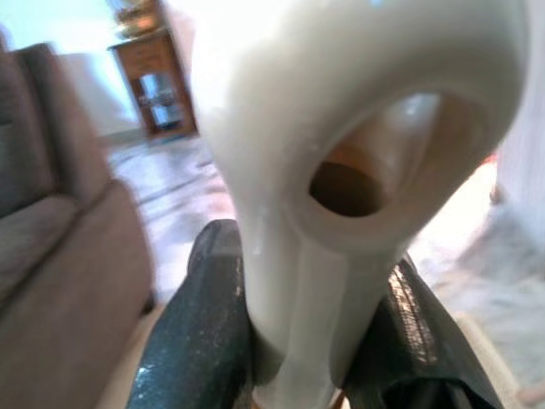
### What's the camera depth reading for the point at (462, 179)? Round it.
6 cm or so.

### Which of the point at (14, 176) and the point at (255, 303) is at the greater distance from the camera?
The point at (14, 176) is farther.

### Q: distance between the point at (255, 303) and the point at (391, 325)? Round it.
Best guess: 2 cm.

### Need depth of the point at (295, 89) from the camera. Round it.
It's 5 cm away.

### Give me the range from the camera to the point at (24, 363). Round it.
About 79 cm from the camera.

